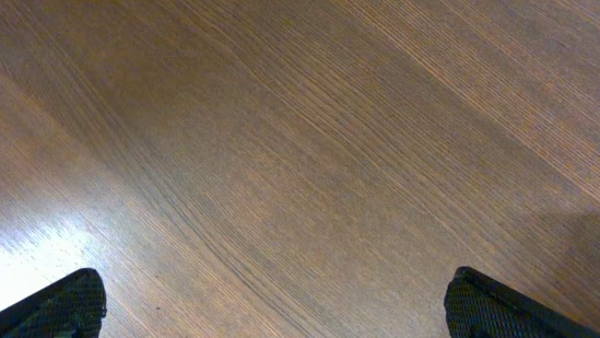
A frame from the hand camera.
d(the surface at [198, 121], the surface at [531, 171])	0.32 metres
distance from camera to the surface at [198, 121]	0.36 metres
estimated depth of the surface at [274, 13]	0.35 metres
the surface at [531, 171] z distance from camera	0.33 metres
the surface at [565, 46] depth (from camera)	0.32 metres
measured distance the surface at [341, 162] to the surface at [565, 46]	0.22 metres
